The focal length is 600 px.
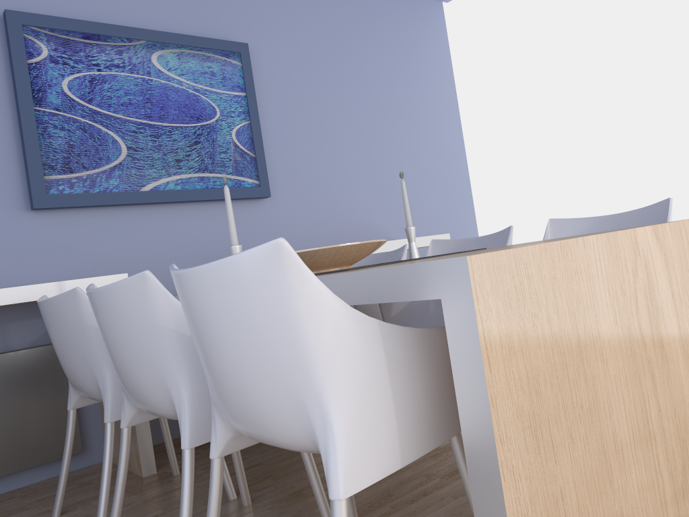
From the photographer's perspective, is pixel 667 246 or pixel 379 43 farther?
pixel 379 43

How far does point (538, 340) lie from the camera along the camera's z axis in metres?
1.07

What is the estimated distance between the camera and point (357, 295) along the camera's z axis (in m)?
1.19

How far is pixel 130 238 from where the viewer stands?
2.98 meters

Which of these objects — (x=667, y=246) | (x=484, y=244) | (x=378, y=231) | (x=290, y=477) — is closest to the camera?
(x=667, y=246)

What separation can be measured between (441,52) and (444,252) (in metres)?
2.59

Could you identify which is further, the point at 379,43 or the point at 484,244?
the point at 379,43

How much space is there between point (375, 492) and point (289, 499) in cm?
29

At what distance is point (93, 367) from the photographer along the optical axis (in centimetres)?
187

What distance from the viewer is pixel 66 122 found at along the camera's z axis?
278 cm

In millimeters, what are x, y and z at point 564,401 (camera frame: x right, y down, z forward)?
(406, 263, 1099)

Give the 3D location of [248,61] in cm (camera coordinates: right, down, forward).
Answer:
(-55, -114, 345)

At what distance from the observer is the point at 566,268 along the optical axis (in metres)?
1.15

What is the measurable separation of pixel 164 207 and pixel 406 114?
2021 mm

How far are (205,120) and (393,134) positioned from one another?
1.49m

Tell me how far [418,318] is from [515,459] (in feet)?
5.19

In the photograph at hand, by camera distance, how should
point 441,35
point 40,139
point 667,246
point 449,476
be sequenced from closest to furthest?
1. point 667,246
2. point 449,476
3. point 40,139
4. point 441,35

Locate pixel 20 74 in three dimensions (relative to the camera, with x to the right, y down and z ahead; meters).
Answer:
(-1.45, -0.83, 2.68)

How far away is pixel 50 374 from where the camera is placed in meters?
2.62

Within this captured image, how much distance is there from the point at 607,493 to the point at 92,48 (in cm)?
286

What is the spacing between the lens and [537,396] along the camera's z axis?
105 cm

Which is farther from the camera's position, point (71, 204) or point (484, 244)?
point (71, 204)

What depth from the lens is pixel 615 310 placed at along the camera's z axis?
49.4 inches
